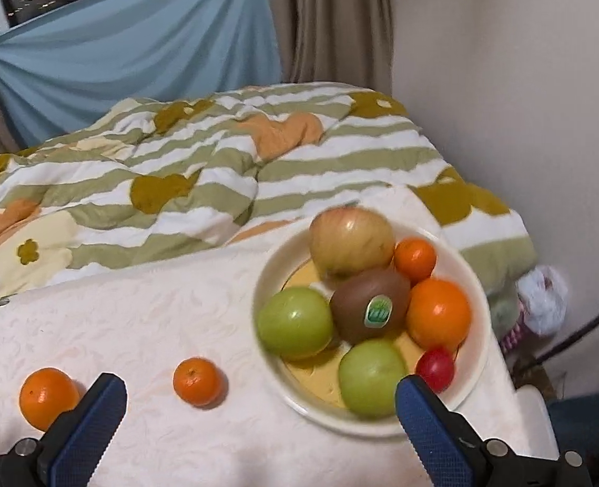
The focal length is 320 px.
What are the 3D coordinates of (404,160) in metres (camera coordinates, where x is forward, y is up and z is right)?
(0.743, 0.205, 0.256)

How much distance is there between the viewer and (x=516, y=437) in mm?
177

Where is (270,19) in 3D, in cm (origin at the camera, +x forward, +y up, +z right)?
(116.3, 98.4, -9.0)

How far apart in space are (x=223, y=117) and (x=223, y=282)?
29.99 inches

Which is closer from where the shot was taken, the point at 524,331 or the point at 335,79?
the point at 524,331

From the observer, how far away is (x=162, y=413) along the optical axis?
0.693 feet

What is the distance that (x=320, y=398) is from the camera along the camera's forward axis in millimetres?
216

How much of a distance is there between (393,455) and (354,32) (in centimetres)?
140.1

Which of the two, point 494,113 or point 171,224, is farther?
point 494,113

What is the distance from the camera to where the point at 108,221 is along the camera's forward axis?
0.636m

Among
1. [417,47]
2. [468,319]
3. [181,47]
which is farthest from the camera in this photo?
[181,47]

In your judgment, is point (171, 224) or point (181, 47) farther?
point (181, 47)

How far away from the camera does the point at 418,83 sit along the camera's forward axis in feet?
3.308

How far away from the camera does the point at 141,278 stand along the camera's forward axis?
305 millimetres

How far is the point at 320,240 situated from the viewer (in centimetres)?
24.7

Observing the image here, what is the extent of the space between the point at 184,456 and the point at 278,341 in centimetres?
11.4

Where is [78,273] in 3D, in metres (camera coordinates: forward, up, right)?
(0.541, -0.048, -0.443)

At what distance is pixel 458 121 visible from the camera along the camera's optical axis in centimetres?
86.7

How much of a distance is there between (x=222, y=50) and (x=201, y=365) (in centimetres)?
139.1

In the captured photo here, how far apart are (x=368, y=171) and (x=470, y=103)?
1.414ft

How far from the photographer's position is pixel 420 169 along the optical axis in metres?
0.721

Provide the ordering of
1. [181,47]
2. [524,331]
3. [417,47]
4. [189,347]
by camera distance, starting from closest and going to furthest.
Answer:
1. [189,347]
2. [524,331]
3. [417,47]
4. [181,47]

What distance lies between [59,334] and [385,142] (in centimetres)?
79.0
